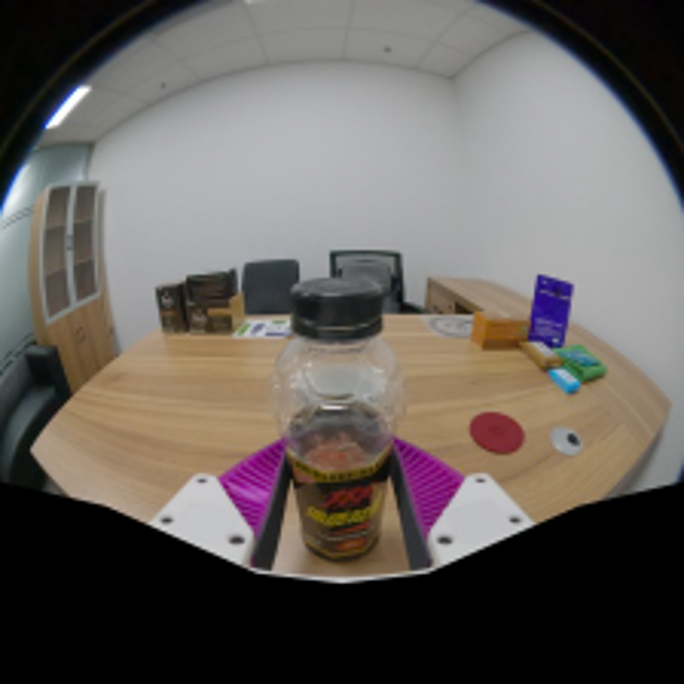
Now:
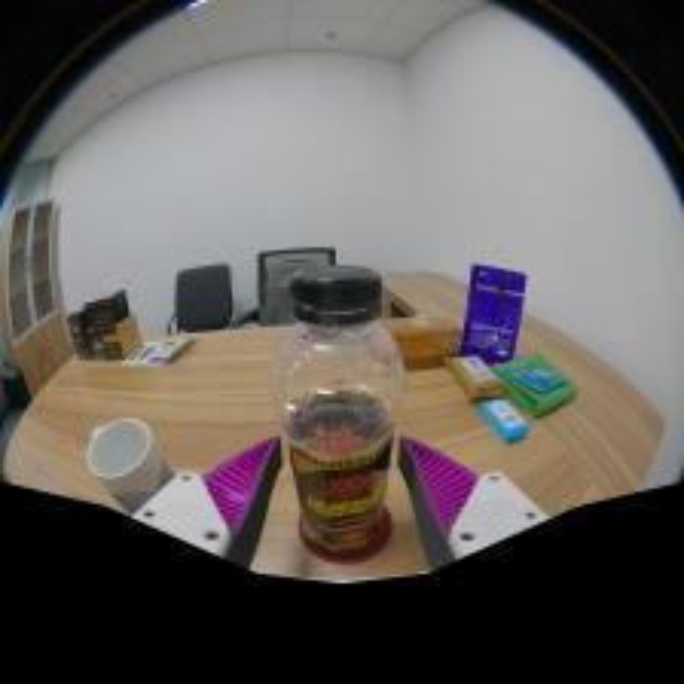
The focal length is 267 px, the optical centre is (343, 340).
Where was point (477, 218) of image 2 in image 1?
[526, 233]
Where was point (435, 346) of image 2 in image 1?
[513, 332]
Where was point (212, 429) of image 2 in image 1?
hidden
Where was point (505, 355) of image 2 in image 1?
[558, 342]
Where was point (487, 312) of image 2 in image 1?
[546, 310]
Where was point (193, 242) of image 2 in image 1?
[260, 236]
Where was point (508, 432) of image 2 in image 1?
[569, 386]
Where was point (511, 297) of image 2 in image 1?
[562, 300]
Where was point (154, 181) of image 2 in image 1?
[218, 174]
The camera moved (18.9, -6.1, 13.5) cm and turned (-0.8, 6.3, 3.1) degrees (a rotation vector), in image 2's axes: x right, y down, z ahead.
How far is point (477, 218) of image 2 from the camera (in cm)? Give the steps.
In image 1: (526, 233)
Lens distortion: too large to triangulate
Estimated depth ≈ 106.5 cm
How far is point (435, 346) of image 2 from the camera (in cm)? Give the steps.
In image 1: (513, 332)
Lens distortion: too large to triangulate
Estimated depth ≈ 47.5 cm
